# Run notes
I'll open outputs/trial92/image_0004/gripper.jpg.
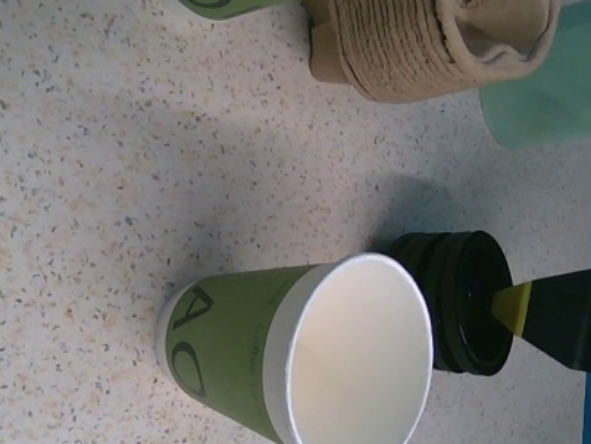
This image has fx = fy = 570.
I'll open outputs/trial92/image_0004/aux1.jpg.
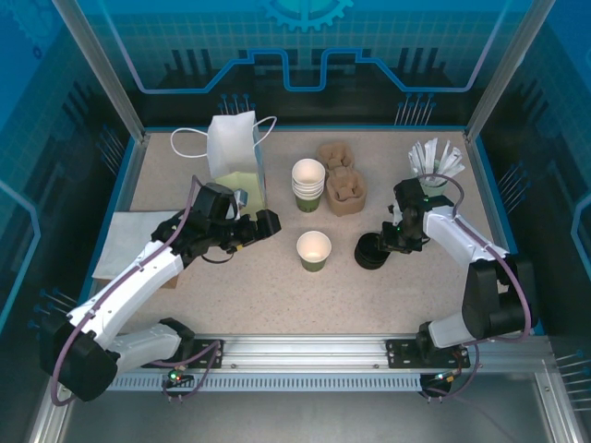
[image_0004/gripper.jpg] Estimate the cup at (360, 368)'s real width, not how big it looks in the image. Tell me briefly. Around 3.0 inches across.
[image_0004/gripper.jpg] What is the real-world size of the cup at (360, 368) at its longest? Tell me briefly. around 4.5 inches
